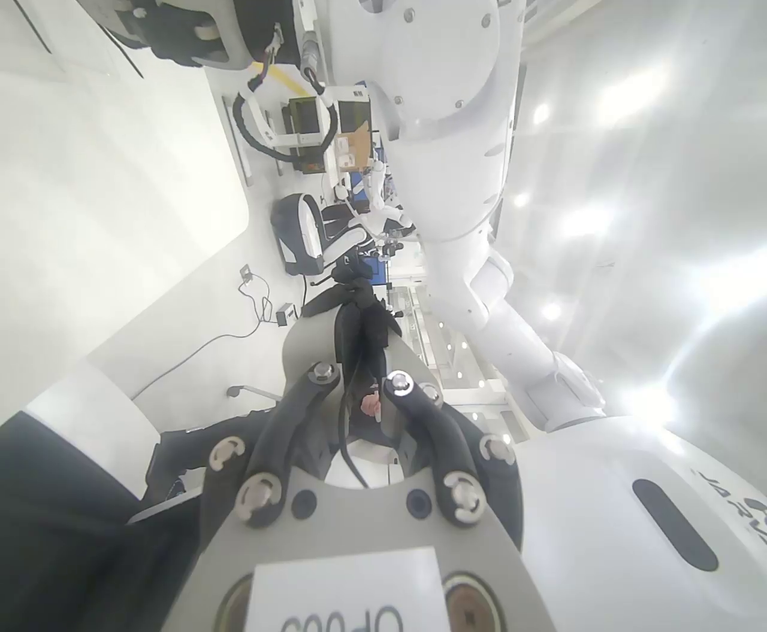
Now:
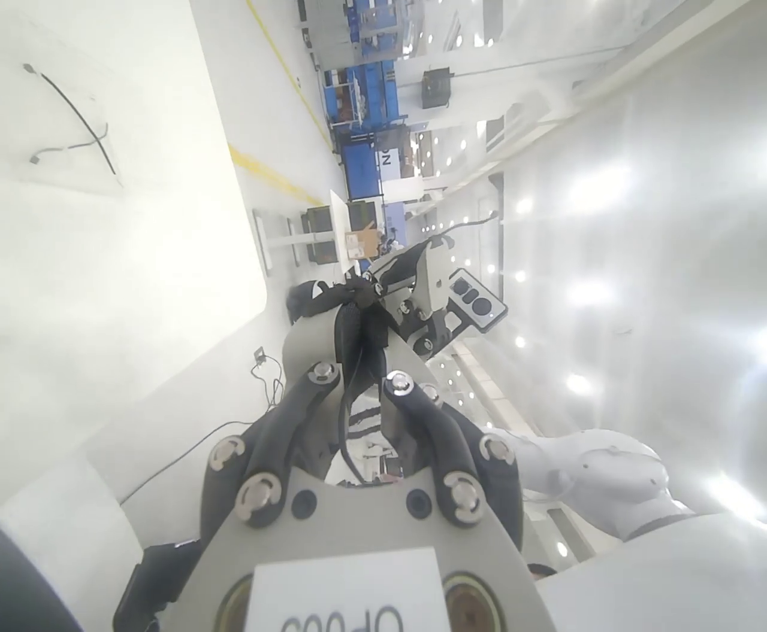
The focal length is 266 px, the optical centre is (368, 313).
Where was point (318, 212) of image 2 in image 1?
[302, 105]
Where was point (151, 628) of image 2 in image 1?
[177, 485]
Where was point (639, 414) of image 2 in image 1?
[596, 340]
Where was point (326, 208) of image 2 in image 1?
[311, 100]
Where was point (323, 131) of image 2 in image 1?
out of view
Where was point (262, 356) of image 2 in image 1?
[249, 274]
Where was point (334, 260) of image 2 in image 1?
[322, 169]
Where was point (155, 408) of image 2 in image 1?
[147, 321]
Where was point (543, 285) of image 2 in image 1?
[541, 212]
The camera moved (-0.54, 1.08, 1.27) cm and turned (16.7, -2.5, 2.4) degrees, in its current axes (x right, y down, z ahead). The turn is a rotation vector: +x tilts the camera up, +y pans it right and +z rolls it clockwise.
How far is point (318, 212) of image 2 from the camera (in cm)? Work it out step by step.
In image 1: (302, 105)
Lens distortion: small
With the camera's turn undone = (302, 105) rotated by (-16.7, 2.5, -2.4) degrees = (318, 212)
Shift in x = 318 - 318 = 0 px, too small to triangulate
Depth by eye: about 299.8 cm
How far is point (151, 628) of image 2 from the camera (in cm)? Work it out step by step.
In image 1: (177, 485)
Lens distortion: small
With the camera's turn undone = (177, 485) rotated by (-16.7, 2.5, -2.4) degrees = (153, 626)
Shift in x = 153 - 151 = 2 px, too small to triangulate
Depth by eye: about 54.0 cm
